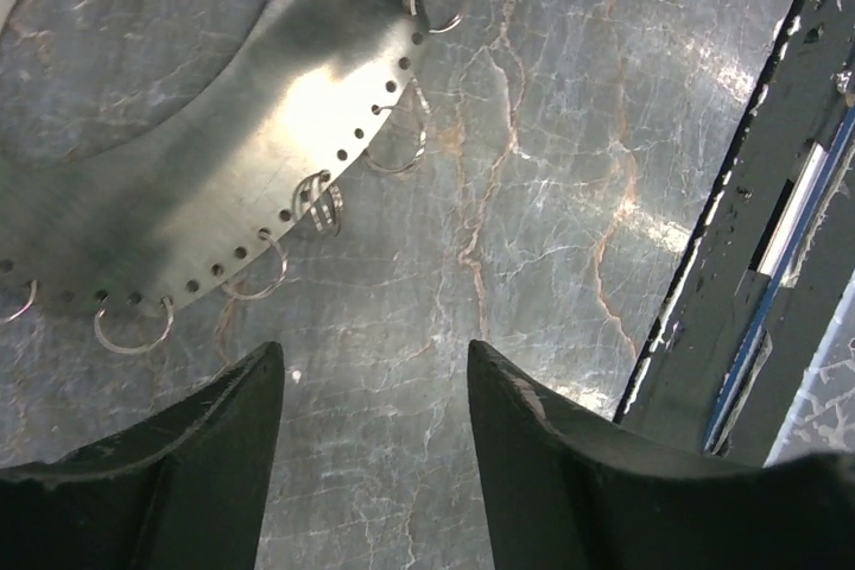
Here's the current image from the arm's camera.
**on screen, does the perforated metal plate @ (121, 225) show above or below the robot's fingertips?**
In the image, the perforated metal plate @ (121, 225) is above the robot's fingertips.

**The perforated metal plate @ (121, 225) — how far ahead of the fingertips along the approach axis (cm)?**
3.8 cm along the approach axis.

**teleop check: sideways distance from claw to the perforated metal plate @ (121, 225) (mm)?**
Estimate: 79 mm to the left.

